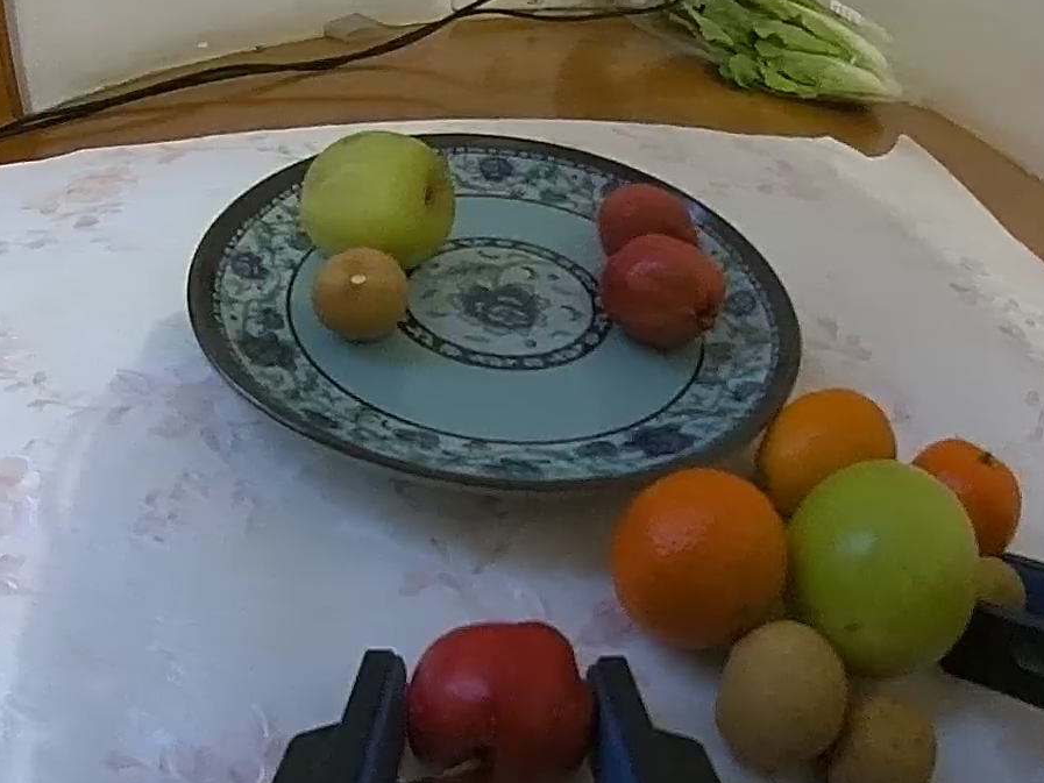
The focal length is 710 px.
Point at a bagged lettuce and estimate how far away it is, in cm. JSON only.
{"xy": [793, 41], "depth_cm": 42.1}
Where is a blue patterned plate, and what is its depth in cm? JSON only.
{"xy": [519, 460], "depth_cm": 16.0}
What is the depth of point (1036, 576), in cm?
14.0
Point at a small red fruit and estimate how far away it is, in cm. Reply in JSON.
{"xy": [502, 710], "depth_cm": 10.2}
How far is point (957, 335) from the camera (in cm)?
23.7
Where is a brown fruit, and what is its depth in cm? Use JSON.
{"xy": [359, 293], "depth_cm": 17.0}
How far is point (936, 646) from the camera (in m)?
0.114
